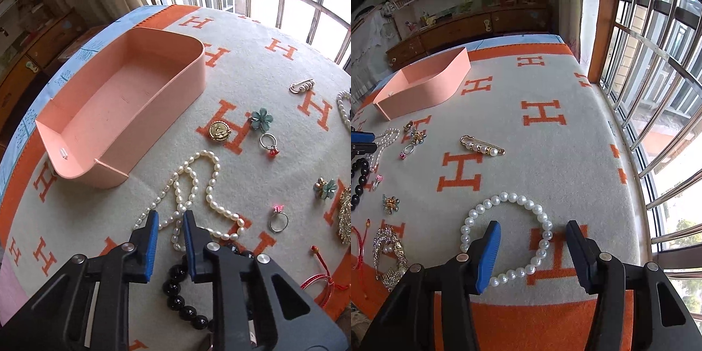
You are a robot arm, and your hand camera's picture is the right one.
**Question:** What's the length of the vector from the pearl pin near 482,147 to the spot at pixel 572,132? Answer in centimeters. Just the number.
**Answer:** 8.4

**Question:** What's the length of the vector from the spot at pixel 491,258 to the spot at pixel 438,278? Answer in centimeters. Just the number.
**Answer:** 3.4

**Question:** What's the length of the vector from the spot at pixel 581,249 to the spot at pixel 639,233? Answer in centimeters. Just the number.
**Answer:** 52.6

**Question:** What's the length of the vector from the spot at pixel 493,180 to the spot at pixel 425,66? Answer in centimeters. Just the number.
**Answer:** 30.8

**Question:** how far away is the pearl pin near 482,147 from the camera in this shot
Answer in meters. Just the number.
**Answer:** 0.143

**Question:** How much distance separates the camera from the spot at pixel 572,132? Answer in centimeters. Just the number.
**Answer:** 14.9

